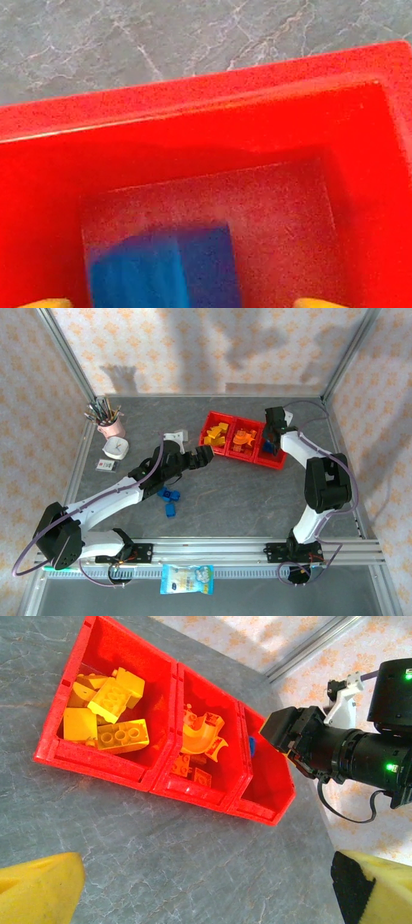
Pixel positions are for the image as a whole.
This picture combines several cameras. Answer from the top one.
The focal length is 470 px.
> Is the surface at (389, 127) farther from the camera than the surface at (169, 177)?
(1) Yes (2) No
2
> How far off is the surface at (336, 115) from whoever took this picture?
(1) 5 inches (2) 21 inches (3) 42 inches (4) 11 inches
1
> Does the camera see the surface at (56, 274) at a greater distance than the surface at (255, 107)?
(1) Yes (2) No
1
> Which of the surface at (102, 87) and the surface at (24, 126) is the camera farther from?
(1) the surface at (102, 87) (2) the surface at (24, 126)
1
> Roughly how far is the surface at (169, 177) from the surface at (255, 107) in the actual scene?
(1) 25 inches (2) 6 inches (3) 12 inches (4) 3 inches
4
